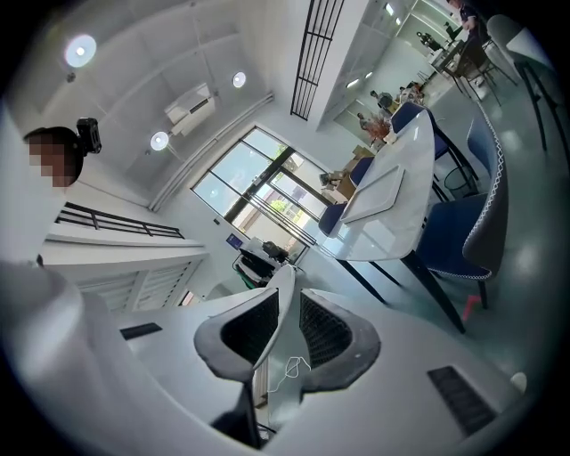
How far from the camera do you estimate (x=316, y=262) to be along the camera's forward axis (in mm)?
3300

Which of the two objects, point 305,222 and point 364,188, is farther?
point 305,222

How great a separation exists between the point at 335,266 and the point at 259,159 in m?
4.194

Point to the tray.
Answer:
[375,196]

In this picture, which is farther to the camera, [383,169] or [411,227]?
[383,169]

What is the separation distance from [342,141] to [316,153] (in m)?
1.298

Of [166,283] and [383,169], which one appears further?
[166,283]

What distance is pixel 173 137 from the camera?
3008mm

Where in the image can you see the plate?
(280,302)

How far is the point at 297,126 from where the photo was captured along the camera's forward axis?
443.9 cm

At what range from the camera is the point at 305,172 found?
4619 millimetres

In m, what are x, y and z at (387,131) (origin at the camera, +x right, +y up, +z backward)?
(0.765, 0.702, -0.756)

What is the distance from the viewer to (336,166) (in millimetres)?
4382

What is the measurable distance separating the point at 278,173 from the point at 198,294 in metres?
4.765

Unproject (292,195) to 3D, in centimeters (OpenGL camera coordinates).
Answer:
(19.6, 96.2, -447.5)

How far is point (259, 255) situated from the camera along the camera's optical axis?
11.091 feet

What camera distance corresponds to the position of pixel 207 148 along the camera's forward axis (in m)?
3.753

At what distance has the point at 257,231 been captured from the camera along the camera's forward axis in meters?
4.212

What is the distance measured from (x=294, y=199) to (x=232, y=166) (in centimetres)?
250.6
